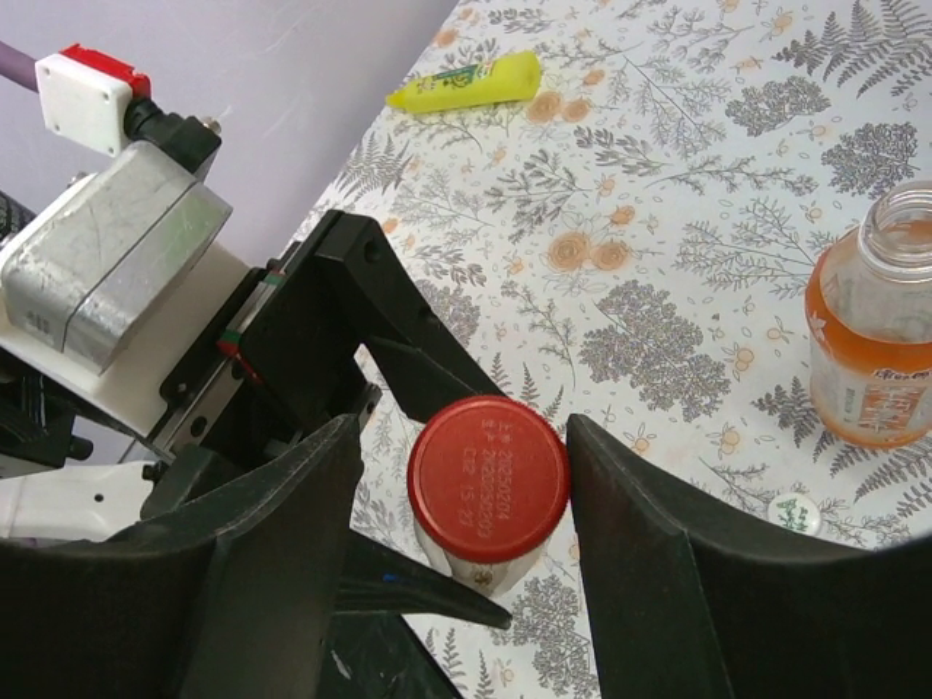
Input: Using screen coordinates where y increases downward, is the dy needed to move a cursor from the orange bottle at (868, 291) to the red cap at (490, 465) positive or negative?
Output: Positive.
Input: Copying the photo's arrangement of the orange bottle at (868, 291) and the red cap at (490, 465) onto a shelf, which side would the red cap at (490, 465) occupy, right or left?
Output: Left.
Input: After spinning the image a half circle, would the orange bottle at (868, 291) lie left or right of centre?
Output: Left.
Input: If a background remover erased everything farther away than the nearer of the red cap at (490, 465) and the orange bottle at (868, 291), would the red cap at (490, 465) survive?
Output: Yes.
Input: Printing this photo line by line beginning at the top, would the orange bottle at (868, 291) start printing earlier than the red cap at (490, 465)?
Output: Yes.
